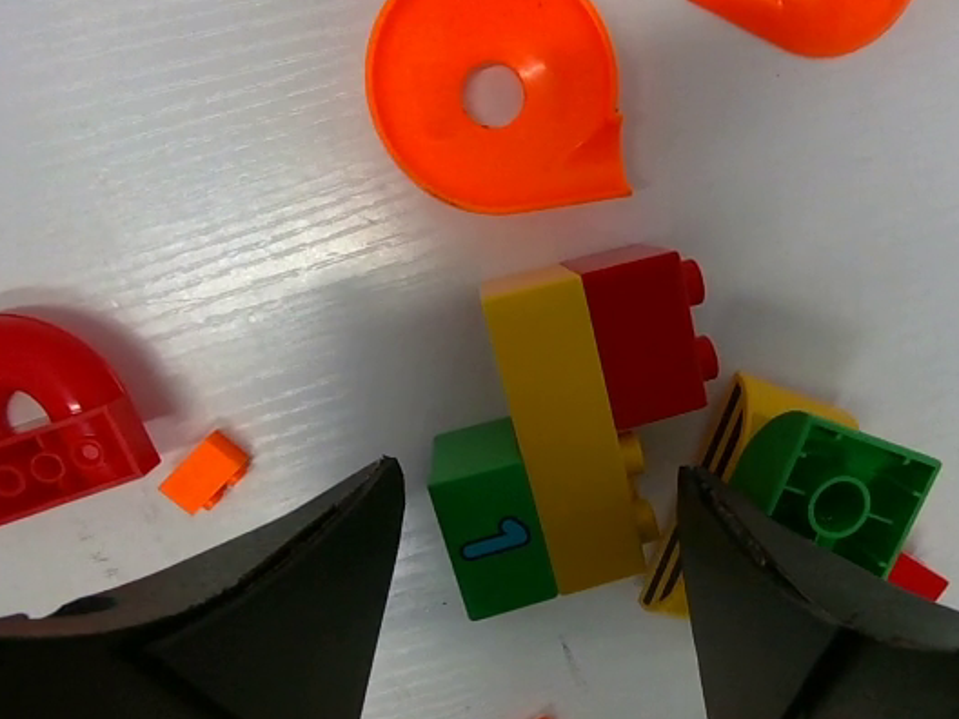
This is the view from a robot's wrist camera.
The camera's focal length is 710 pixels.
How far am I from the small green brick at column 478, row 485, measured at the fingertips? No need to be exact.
15 mm
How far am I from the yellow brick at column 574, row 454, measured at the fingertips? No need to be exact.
13 mm
